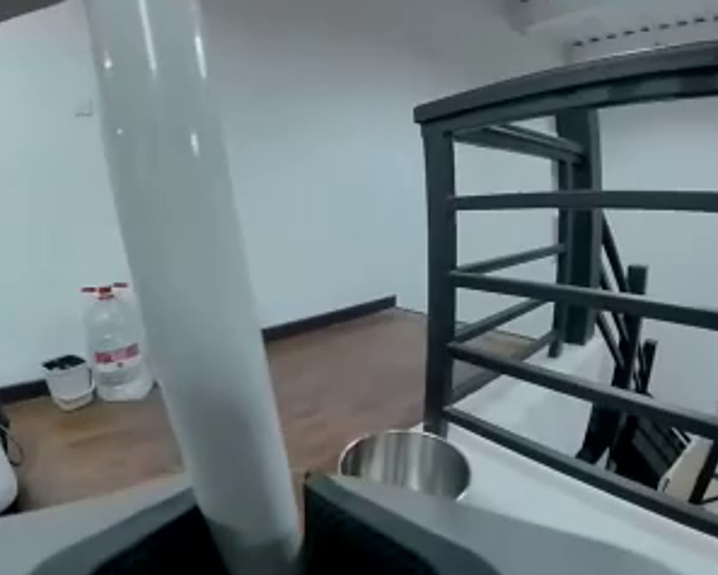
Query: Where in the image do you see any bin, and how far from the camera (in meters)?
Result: (400,460), 0.727 metres
